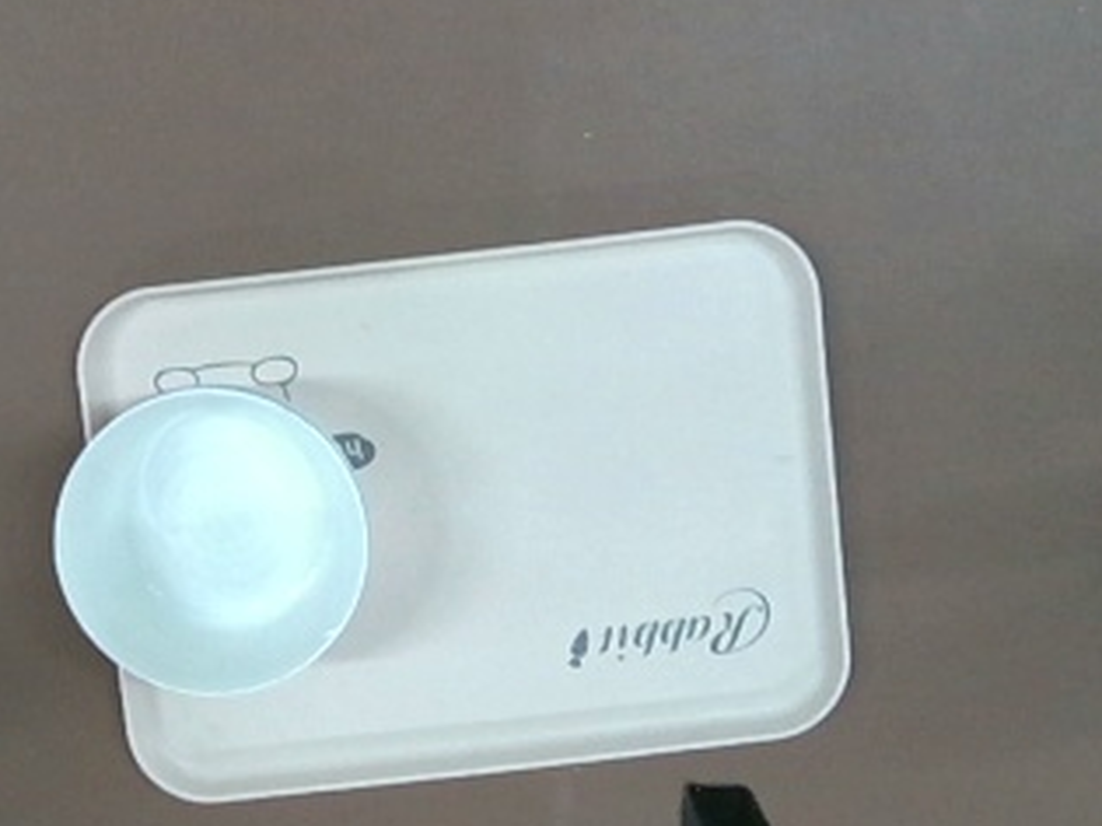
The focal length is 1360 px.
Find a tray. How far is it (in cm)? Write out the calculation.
Pixel: (582, 425)
Edge pixels: (439, 255), (497, 766)
Span in pixels = √((497 − 439)² + (766 − 255)²) = 514 px
Actual span ≈ 22.0 cm
Depth = focal length × actual span ÷ span in pixels = 1360 × 22.0 ÷ 514 = 58.2 cm
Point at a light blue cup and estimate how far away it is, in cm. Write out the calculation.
Pixel: (208, 512)
Edge pixels: (57, 542), (365, 542)
Span in pixels = 365 − 57 = 308 px
Actual span ≈ 11.8 cm
Depth = focal length × actual span ÷ span in pixels = 1360 × 11.8 ÷ 308 = 52.1 cm
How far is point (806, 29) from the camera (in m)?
0.553
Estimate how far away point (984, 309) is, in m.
0.563
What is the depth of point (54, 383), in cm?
56.7
